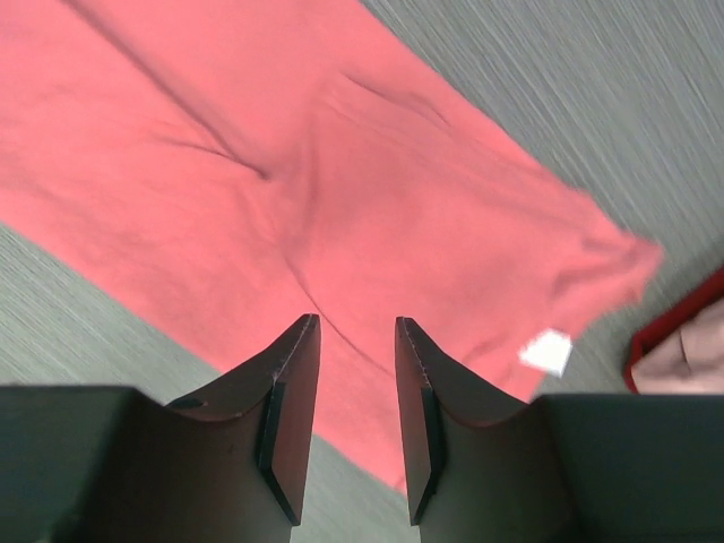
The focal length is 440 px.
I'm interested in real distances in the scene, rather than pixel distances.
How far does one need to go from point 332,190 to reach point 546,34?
0.174 meters

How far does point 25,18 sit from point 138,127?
7.6 cm

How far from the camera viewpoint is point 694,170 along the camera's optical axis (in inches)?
12.65

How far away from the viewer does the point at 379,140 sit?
0.924 ft

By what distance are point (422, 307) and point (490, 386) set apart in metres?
0.221

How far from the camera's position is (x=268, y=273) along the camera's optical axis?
0.938 feet

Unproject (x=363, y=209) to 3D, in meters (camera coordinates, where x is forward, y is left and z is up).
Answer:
(0.288, 0.000, 0.040)

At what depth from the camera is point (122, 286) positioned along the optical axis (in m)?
0.273

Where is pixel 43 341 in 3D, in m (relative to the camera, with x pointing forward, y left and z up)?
(0.271, 0.198, -0.043)

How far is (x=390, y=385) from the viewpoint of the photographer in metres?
0.314

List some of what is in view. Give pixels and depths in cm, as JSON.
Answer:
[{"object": "small white neck label", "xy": [546, 352], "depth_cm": 32.9}]

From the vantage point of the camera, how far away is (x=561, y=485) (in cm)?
3.3

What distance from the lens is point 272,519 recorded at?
8.0 cm

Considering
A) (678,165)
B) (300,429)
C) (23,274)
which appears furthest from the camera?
(678,165)

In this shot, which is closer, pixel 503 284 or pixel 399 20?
pixel 399 20

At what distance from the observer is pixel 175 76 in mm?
256

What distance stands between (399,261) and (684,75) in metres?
0.240

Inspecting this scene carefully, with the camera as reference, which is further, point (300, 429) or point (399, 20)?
point (399, 20)
